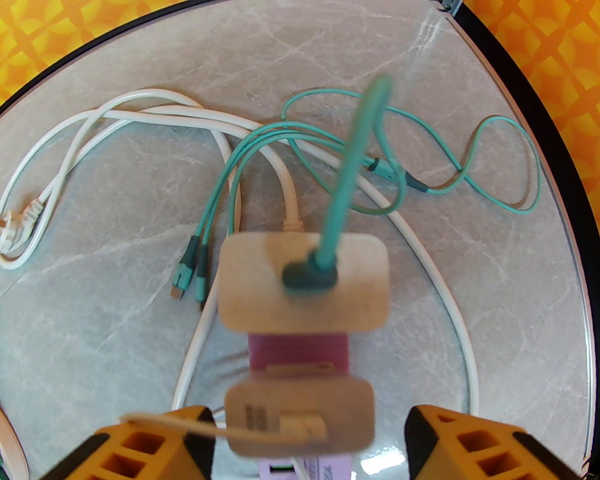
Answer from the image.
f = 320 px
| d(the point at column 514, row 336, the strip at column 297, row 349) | 0.174 m |
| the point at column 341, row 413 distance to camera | 0.092 m |
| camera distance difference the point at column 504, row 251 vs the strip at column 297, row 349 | 0.079 m |
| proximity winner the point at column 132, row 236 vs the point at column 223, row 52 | The point at column 132, row 236 |
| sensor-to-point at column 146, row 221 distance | 0.185 m |
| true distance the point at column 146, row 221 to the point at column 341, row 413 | 0.165 m |
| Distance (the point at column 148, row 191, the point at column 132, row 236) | 0.032 m |
